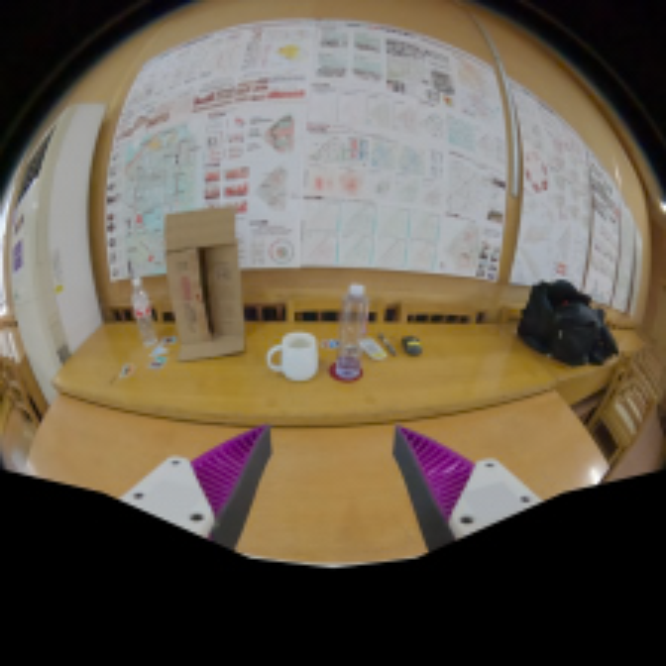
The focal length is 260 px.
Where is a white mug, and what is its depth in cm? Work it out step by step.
Pixel: (298, 352)
Edge pixels: (292, 334), (292, 379)
Apparent span = 379 - 334 = 45 px
Real span ≈ 11.0 cm
Depth = focal length × real span / apparent span = 260 × 11.0 / 45 = 63.6 cm
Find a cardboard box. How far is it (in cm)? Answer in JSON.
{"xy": [203, 248], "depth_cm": 66.5}
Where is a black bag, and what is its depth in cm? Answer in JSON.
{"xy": [545, 322], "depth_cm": 73.8}
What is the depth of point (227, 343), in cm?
75.6
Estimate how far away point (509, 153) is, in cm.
68.6
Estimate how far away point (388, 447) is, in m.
0.52
